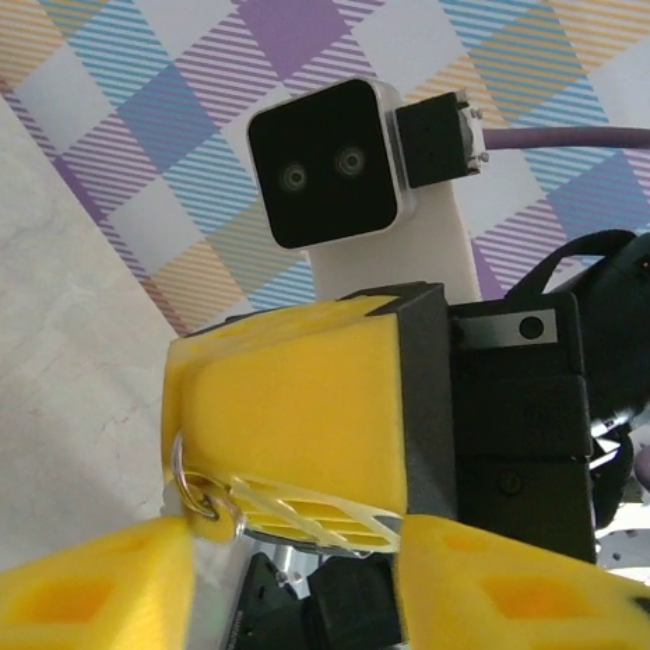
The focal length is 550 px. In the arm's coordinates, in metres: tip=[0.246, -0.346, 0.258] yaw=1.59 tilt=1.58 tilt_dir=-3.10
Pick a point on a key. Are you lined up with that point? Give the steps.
Key: at (203, 492)
Going straight down, the gripper lands at: (294, 544)
Error right in the image ≈ -0.019 m
Error up in the image ≈ -0.004 m
Image right, in the arm's axes = (cos(yaw), sin(yaw)) = (cos(1.59), sin(1.59)) = (-0.019, 1.000)
Image up, in the arm's axes = (-sin(yaw), cos(yaw)) = (-1.000, -0.019)
Move = error right · image right + error up · image up = -0.019 · (-0.019, 1.000) + (-0.004) · (-1.000, -0.019) = (0.004, -0.019) m
New position = tip + move = (0.246, -0.346) + (0.004, -0.019) = (0.250, -0.365) m
Distance to move = √(0.004² + (-0.019)²) = 0.019 m
Lined up (within 0.02 m)? 0.019 < 0.02, so yes
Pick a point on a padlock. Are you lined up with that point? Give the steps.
Padlock: at (287, 420)
Going straight down, the gripper lands at: (294, 544)
Error right in the image ≈ -0.020 m
Error up in the image ≈ 0.000 m
Image right, in the arm's axes = (cos(yaw), sin(yaw)) = (cos(1.59), sin(1.59)) = (-0.019, 1.000)
Image up, in the arm's axes = (-sin(yaw), cos(yaw)) = (-1.000, -0.019)
Move = error right · image right + error up · image up = -0.020 · (-0.019, 1.000) + 0.000 · (-1.000, -0.019) = (0.000, -0.020) m
New position = tip + move = (0.246, -0.346) + (0.000, -0.020) = (0.246, -0.366) m
Distance to move = √(0.000² + (-0.020)²) = 0.02000 m
Lined up (within 0.02 m)? 0.02000 ≥ 0.02, so no
